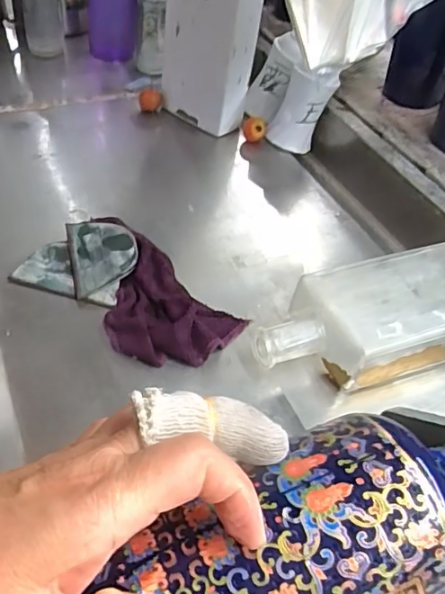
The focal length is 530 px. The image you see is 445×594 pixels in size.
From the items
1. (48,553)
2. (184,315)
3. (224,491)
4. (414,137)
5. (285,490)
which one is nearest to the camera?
(48,553)

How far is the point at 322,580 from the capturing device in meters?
0.19

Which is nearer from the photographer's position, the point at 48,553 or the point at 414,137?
the point at 48,553

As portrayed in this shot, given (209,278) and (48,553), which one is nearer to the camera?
(48,553)

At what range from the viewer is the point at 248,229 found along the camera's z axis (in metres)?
0.55

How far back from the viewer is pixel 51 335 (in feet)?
1.38

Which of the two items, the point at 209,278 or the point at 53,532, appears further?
the point at 209,278

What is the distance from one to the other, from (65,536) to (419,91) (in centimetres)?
72.2

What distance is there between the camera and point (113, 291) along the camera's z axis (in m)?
0.45

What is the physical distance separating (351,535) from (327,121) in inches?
21.78

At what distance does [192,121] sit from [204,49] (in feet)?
0.30

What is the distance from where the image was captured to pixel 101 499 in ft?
0.54

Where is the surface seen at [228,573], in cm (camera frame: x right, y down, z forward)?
(0.2, 10.3, 19.2)

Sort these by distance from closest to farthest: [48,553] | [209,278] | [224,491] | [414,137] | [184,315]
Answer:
[48,553]
[224,491]
[184,315]
[209,278]
[414,137]

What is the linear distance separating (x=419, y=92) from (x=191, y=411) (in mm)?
658

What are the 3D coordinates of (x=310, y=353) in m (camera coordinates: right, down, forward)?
(0.065, 0.045, 0.419)

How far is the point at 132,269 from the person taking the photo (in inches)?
18.08

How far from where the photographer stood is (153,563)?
197mm

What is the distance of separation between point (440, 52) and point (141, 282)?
0.50m

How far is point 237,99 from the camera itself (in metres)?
0.66

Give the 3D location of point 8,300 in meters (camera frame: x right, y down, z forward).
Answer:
(-0.184, 0.003, 0.438)

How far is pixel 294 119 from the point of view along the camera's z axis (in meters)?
0.67

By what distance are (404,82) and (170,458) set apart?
2.268 ft
